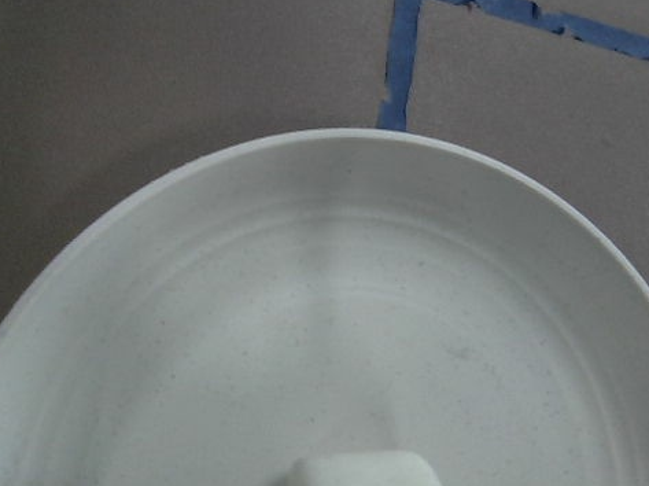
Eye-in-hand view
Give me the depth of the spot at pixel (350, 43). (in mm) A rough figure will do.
208
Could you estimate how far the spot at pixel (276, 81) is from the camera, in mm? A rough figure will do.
199
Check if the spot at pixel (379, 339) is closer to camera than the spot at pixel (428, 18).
yes
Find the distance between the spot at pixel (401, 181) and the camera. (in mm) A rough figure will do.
183
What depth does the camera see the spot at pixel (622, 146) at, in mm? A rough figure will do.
226
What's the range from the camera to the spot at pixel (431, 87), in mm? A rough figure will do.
212
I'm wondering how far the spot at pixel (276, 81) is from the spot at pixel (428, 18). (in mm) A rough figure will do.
60
